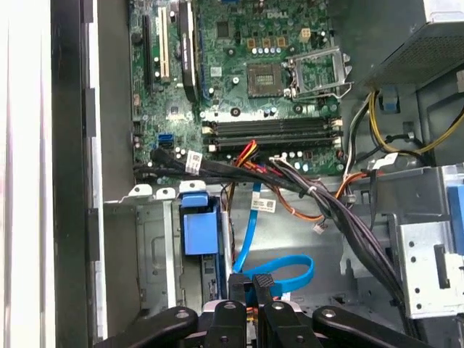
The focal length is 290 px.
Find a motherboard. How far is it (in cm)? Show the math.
Position in the image: (230, 72)
Endpoints: (132, 87), (346, 87)
Apparent span = 346 - 132 = 214 px
Actual span: about 24.8 cm
Depth = focal length * actual span / apparent span = 290 * 24.8 / 214 = 33.6 cm
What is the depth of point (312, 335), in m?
0.091
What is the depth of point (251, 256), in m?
0.341
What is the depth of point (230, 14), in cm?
35.3
